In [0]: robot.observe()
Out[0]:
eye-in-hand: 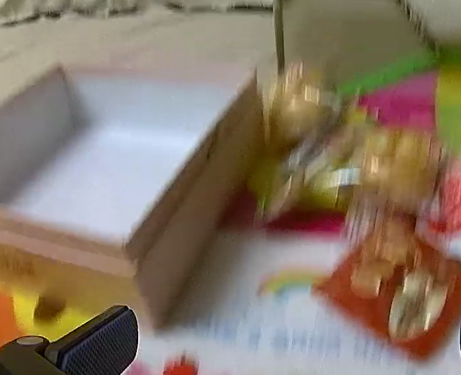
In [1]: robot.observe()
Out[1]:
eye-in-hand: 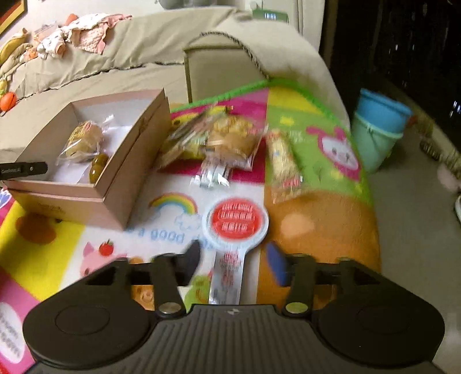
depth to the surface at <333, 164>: 27.8cm.
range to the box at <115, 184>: 18.4cm.
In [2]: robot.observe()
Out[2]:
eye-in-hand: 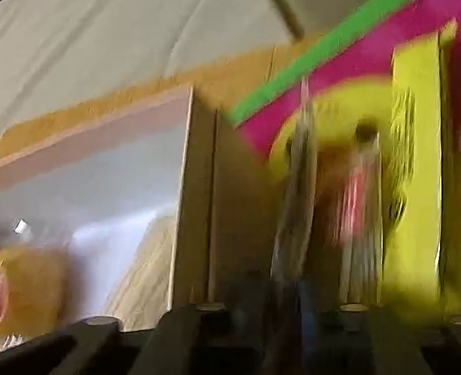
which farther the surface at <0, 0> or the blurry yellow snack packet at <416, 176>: The surface at <0, 0>.
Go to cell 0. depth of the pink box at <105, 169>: 40.3cm.
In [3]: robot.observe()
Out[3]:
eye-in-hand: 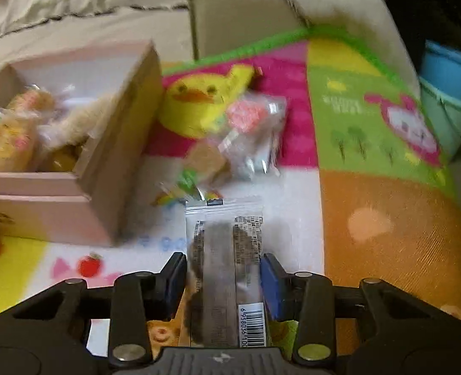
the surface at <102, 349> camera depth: 15.5cm.
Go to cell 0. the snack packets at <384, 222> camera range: 29.8cm.
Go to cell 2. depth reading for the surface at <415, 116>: 19.5cm.
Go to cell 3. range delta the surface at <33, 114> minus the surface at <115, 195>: 4.4cm.
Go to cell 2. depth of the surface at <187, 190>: 16.6cm.
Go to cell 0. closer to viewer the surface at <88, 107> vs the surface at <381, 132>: The surface at <381, 132>.
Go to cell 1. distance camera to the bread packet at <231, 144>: 23.5cm.
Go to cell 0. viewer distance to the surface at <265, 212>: 32.5cm.
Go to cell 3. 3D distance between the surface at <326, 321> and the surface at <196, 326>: 6.8cm.
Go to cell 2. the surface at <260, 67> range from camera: 29.5cm.
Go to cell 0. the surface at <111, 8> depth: 110.8cm.
